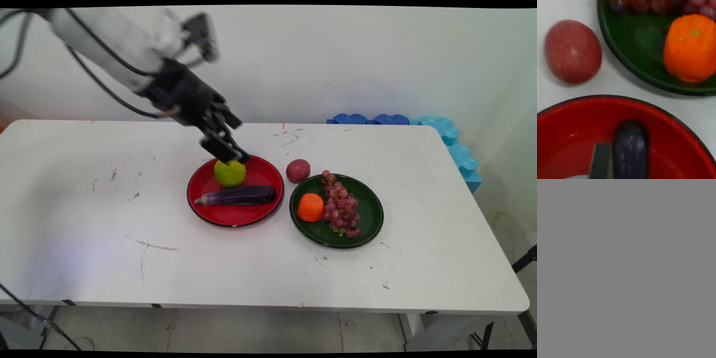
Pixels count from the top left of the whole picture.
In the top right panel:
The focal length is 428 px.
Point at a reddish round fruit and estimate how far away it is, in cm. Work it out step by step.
Location: (572, 50)
Endpoints: (573, 20), (573, 84)
Span in pixels = 84 − 20 = 64 px
Physical span ≈ 6.5 cm
Distance = focal length × physical span / span in pixels = 428 × 6.5 / 64 = 43.5 cm
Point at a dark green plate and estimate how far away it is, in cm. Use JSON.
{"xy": [635, 36], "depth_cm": 47.0}
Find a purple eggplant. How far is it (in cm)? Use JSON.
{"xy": [631, 158], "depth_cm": 39.2}
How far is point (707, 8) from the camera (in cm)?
43.0
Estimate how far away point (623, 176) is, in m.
0.387
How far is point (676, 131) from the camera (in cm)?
40.5
